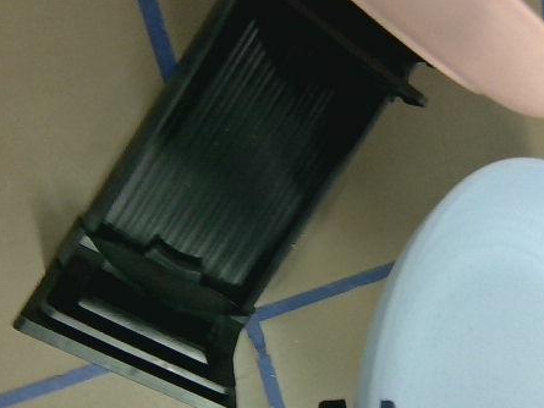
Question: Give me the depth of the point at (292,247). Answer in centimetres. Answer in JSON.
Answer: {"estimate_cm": 35.7}

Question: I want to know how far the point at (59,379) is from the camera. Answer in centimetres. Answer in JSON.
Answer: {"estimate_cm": 35.0}

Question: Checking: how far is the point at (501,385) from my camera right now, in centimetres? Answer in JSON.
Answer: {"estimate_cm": 20.1}

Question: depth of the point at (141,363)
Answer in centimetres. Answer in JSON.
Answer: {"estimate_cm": 28.6}

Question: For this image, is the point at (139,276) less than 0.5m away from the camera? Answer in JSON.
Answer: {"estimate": true}

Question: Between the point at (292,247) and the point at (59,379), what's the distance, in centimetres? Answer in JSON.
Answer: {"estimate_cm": 16.4}

